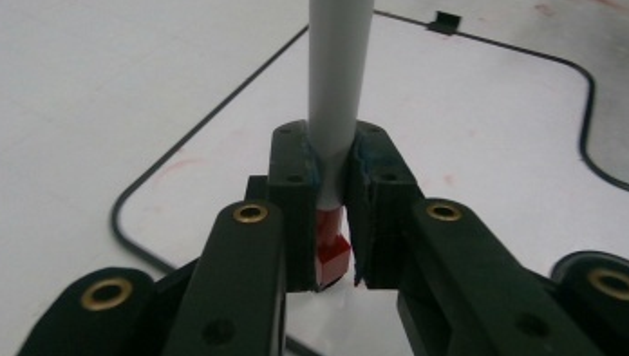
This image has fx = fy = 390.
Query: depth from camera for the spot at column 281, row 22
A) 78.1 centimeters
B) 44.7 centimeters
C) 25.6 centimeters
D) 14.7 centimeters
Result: C
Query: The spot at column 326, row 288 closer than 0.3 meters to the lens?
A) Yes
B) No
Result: A
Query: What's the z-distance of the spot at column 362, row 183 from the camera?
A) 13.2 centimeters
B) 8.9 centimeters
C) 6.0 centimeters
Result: B
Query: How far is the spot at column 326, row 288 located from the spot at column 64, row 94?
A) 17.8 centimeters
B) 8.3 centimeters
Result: A
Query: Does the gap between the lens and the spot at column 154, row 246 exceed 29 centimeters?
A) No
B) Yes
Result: A
